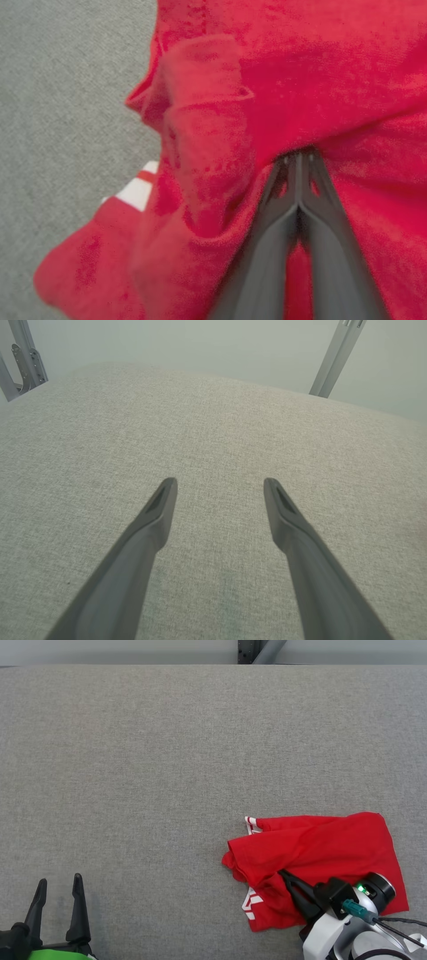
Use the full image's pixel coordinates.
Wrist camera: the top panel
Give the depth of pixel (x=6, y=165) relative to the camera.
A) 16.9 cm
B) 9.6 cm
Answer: A) 16.9 cm
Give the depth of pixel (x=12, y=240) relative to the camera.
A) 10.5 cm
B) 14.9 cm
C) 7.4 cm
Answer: B) 14.9 cm
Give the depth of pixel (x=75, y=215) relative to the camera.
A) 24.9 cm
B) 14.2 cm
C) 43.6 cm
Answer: B) 14.2 cm
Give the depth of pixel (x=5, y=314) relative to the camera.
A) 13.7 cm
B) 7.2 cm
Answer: A) 13.7 cm
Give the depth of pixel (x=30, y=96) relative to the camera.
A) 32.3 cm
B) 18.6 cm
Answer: B) 18.6 cm
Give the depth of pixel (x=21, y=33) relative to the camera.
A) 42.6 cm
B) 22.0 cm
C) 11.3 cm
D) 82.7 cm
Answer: B) 22.0 cm
